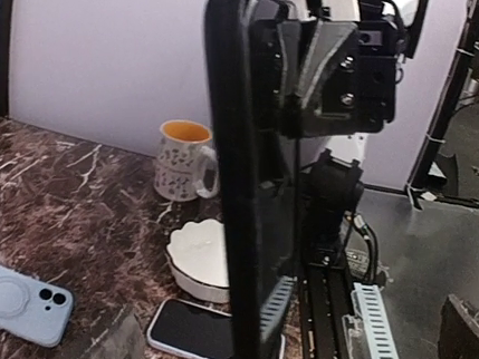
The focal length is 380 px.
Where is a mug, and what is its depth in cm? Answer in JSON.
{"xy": [184, 157], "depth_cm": 59.7}
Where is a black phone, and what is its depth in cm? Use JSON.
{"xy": [187, 330], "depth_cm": 38.4}
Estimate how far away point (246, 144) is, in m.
0.108
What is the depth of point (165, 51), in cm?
74.9
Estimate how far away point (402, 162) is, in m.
0.849
